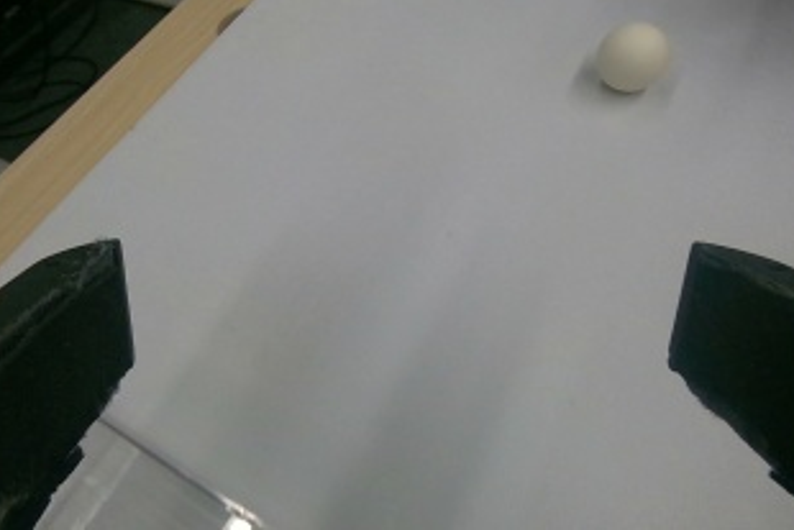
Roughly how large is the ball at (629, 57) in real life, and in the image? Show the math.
Real size ~ 3.8 cm
Edges: (607, 35), (654, 82)
Size in the image = sqrt((654 - 607)**2 + (82 - 35)**2) = 66 px
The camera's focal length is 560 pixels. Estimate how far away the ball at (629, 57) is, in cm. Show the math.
Depth = focal length * real size / size in the image = 560 * 3.8 / 66 = 32.2 cm
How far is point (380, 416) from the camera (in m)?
0.256
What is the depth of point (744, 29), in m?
0.357
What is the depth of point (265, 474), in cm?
25.0
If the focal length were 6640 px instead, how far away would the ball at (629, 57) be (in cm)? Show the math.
Depth = focal length * real size / size in the image = 6640 * 3.8 / 66 = 382.3 cm
